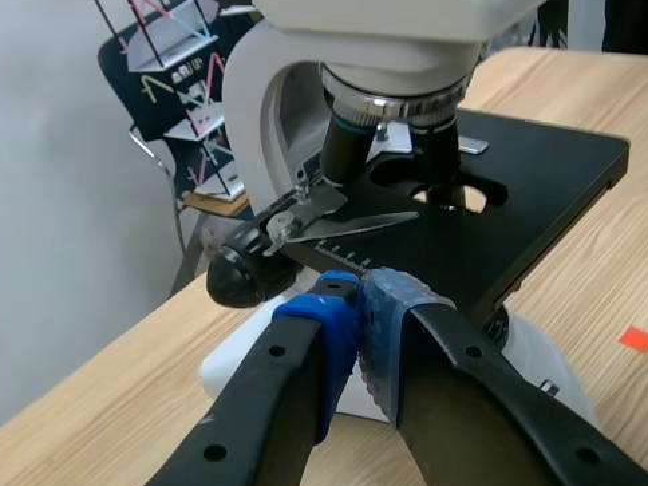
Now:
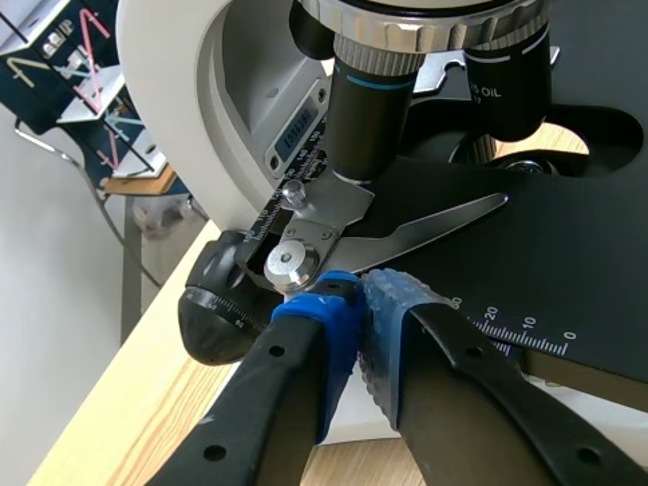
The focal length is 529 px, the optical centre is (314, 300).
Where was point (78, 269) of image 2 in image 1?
[139, 263]
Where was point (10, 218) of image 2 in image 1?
[98, 203]
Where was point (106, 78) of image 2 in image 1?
[215, 111]
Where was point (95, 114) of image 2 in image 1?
[197, 136]
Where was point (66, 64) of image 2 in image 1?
[186, 92]
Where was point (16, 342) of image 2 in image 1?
[68, 307]
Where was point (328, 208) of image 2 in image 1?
[319, 202]
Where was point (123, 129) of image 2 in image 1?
[216, 154]
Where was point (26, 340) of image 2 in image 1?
[76, 308]
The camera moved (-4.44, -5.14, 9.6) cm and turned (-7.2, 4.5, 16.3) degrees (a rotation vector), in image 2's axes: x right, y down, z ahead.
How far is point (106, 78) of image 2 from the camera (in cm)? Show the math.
In image 1: (215, 111)
Lens distortion: small
Without the rotation = (215, 111) rotated by (7.2, -4.5, -16.3) degrees = (102, 73)
Disparity in y = 73 - 78 = -5 px, too small to triangulate
Estimated depth ≈ 105.9 cm
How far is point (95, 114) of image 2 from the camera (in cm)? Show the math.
In image 1: (197, 136)
Lens distortion: small
Without the rotation = (197, 136) rotated by (7.2, -4.5, -16.3) degrees = (92, 105)
Disparity in y = 105 - 114 = -9 px, too small to triangulate
Estimated depth ≈ 103.3 cm
